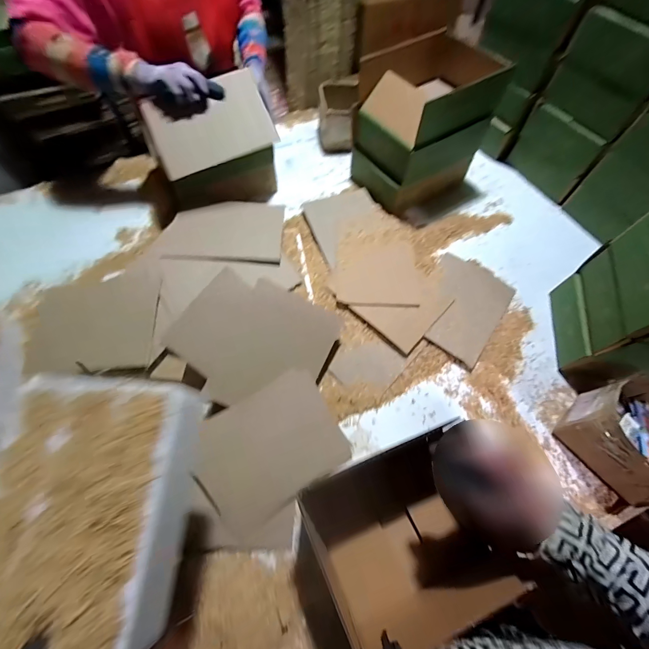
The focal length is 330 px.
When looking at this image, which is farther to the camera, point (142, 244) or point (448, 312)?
point (142, 244)

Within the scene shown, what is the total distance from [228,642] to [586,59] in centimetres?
132.9

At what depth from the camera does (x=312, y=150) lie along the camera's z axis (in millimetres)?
941

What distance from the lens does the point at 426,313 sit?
2.309ft

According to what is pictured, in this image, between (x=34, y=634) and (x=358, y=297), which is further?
(x=358, y=297)

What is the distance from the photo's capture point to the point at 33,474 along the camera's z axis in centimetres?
32.4

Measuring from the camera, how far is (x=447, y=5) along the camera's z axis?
5.505 ft

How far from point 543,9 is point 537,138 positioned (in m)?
0.250

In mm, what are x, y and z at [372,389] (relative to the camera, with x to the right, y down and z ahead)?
(96, 129, 656)

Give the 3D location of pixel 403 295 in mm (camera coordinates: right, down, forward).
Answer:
(174, -64, 724)

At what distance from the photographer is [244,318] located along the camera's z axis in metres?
0.603

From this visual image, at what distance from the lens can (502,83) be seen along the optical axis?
0.649 m

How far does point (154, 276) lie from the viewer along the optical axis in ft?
2.120

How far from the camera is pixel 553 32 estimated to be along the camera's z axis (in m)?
0.682

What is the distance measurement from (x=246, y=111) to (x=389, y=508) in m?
0.827

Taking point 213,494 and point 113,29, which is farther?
point 113,29

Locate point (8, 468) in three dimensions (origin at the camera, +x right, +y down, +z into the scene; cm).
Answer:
(-31.0, 14.1, 32.3)

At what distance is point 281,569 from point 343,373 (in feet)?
1.125

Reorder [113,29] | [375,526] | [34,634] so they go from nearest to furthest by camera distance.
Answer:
[34,634]
[375,526]
[113,29]

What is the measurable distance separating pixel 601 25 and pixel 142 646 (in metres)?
1.247

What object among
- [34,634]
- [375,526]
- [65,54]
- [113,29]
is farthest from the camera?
[113,29]

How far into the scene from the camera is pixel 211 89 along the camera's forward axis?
67.2 cm

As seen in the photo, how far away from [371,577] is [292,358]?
37.0cm
